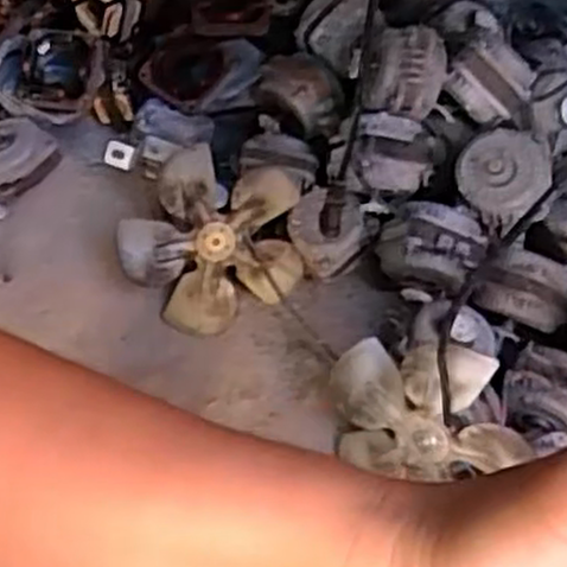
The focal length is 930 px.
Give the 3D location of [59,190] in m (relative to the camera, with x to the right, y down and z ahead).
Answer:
(-0.246, -0.102, 1.002)

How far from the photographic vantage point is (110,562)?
282mm

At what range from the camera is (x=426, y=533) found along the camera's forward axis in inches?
10.04

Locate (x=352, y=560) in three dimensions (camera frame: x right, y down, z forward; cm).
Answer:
(1.9, 7.6, 26.2)

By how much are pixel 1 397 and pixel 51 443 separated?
2.2 centimetres

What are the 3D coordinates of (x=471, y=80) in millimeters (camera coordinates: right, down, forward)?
(176, -192, 885)

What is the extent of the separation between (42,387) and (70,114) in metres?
0.71

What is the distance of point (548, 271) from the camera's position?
33.87 inches

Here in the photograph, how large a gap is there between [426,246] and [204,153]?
22.8cm

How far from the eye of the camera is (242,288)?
93.9 cm

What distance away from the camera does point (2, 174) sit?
0.95m

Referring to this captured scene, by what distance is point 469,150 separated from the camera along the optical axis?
88.7cm

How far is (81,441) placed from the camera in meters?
0.28

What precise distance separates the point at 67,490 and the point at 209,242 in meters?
0.64

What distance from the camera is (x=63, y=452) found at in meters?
0.28

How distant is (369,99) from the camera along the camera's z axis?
34.66 inches

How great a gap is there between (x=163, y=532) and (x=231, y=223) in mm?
643

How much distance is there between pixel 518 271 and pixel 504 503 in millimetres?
636
